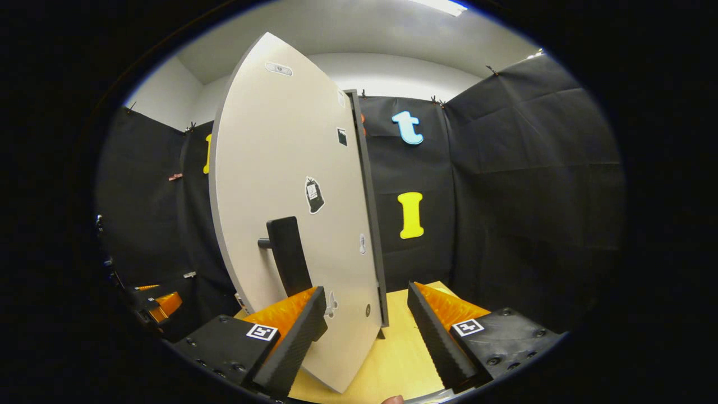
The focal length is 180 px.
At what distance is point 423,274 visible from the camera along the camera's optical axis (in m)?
1.05

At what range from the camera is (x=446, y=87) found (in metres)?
1.12

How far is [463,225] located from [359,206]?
0.94 metres

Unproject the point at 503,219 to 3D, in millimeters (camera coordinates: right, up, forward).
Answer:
(715, -75, 686)

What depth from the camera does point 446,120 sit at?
41.22 inches

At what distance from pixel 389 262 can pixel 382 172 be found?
595 mm

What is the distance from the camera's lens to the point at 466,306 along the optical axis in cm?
7.9

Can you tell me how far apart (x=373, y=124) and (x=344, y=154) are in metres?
0.78

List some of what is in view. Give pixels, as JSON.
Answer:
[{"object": "dark handle", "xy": [289, 255]}]

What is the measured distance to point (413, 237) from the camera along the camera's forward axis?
103.1 cm

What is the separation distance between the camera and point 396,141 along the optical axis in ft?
3.26

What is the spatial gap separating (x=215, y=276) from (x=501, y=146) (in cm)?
166.1

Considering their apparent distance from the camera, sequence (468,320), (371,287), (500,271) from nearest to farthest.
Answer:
(468,320) < (371,287) < (500,271)

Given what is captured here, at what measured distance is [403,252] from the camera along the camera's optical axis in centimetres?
102.3

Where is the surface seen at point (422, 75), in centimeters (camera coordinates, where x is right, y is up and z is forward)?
(54.7, 130.4, 109.9)

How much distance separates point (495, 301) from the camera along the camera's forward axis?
2.149 feet

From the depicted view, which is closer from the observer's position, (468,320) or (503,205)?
(468,320)

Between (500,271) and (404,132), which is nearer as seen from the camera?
(500,271)
